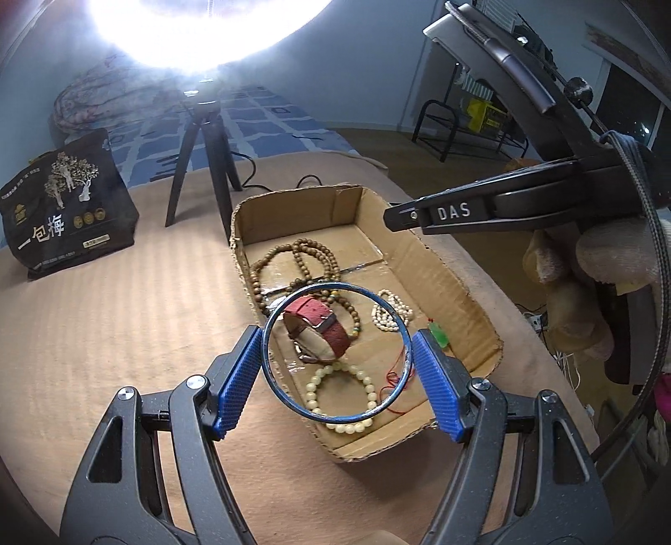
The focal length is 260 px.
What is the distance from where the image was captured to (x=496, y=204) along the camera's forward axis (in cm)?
7.8

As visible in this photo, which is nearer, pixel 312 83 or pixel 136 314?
pixel 136 314

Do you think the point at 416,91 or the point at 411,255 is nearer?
the point at 411,255

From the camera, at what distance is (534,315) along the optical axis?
730 millimetres

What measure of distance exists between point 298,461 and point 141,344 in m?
0.181

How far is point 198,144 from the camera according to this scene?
52.1 centimetres

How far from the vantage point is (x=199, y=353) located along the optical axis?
0.668 feet

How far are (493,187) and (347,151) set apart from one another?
0.570 m

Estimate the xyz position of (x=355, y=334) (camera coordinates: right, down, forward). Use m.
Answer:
(0.019, 0.066, 0.240)

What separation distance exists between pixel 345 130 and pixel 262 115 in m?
1.118

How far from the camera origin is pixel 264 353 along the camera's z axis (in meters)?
0.112

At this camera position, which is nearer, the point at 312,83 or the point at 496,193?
the point at 496,193

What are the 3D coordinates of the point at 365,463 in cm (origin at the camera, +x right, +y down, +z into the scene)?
(2.4, 16.1, 16.4)

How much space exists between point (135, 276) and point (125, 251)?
55 mm

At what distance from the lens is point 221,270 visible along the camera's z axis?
0.274m

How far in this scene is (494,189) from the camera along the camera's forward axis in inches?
3.00

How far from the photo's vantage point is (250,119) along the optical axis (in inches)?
26.97
